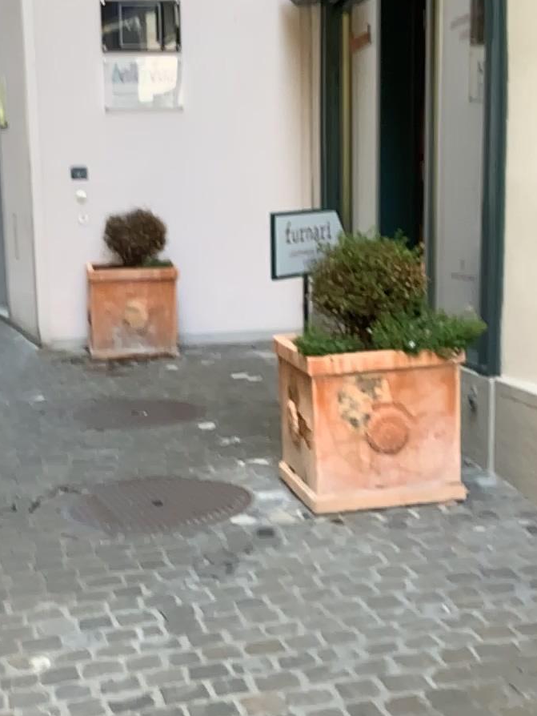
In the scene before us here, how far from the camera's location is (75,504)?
475 cm

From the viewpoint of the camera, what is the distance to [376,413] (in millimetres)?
4425

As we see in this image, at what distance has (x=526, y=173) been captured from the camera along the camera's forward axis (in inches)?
181

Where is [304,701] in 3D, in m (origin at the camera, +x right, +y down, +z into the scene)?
(0.09, 0.82, 3.04)

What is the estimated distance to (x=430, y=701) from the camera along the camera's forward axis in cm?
302

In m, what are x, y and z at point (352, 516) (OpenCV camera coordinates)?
(0.29, 0.55, 4.48)

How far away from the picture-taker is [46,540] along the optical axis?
14.2 ft

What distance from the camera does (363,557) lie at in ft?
13.3

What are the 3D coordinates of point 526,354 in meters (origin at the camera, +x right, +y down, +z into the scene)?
(0.91, -0.01, 4.64)

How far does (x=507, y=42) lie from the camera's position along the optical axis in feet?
15.4

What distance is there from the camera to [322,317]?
4647 millimetres

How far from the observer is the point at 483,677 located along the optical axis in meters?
3.14
